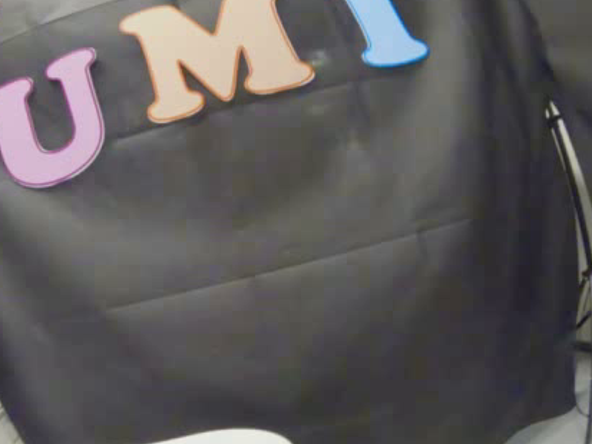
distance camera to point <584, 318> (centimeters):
111.9
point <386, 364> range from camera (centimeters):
84.7
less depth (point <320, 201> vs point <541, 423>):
point <320, 201>
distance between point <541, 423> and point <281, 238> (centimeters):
91.8
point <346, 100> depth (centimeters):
91.4
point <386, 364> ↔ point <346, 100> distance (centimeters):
60.7
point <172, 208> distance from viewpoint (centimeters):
84.0
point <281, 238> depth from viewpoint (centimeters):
85.0
